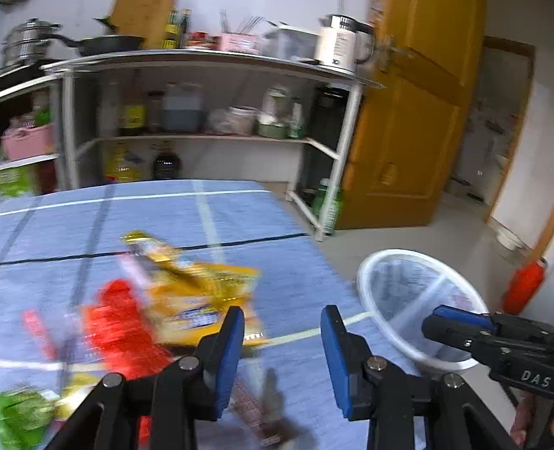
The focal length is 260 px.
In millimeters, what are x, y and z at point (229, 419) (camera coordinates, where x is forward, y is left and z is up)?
(146, 35, -137)

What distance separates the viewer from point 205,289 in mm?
227

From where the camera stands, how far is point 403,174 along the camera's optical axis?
1.25 metres

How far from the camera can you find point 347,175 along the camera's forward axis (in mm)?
1158

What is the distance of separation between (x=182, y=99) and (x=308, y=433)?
1.12 metres

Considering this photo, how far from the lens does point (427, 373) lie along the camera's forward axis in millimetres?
232

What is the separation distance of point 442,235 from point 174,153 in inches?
65.68

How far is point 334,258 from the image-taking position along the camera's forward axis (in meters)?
1.08

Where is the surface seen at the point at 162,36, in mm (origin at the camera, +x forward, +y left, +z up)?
(810, 477, 804)

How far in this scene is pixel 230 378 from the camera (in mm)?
80

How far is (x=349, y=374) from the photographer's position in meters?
0.07

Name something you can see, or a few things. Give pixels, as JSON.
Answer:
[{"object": "table", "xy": [50, 233]}]

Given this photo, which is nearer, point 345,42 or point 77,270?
point 77,270

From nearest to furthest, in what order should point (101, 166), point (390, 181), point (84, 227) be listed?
point (84, 227) < point (101, 166) < point (390, 181)

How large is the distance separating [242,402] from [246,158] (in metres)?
1.27

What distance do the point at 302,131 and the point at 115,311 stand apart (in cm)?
117.6

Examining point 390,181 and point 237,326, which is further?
point 390,181

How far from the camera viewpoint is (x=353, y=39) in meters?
0.73
